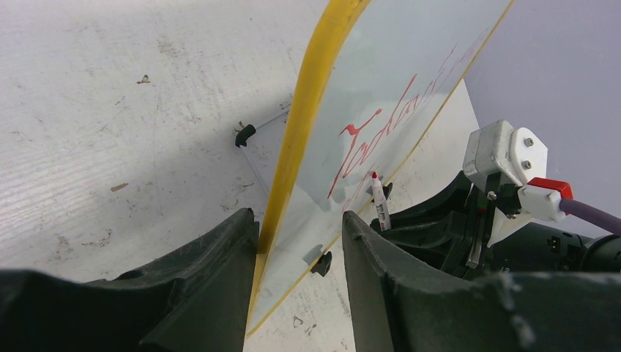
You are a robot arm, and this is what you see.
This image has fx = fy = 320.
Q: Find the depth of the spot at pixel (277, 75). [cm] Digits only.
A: 36.3
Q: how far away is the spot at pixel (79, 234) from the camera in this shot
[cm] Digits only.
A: 22.3
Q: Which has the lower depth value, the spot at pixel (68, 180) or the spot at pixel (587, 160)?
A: spot at pixel (68, 180)
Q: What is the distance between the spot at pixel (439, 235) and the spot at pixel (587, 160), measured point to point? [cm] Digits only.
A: 67.4
